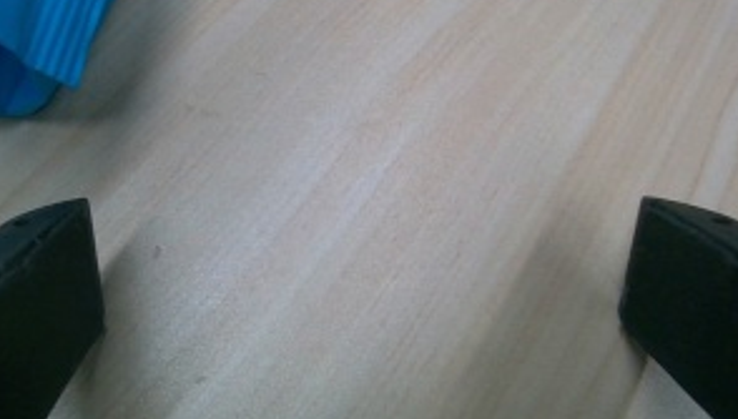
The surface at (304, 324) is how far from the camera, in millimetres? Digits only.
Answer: 99
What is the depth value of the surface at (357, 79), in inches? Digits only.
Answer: 4.8
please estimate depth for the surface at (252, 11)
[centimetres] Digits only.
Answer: 12.6
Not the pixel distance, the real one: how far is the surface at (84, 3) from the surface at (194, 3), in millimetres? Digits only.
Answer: 38
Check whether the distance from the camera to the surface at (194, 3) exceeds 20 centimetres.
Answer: Nope.
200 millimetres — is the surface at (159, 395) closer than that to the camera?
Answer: Yep.
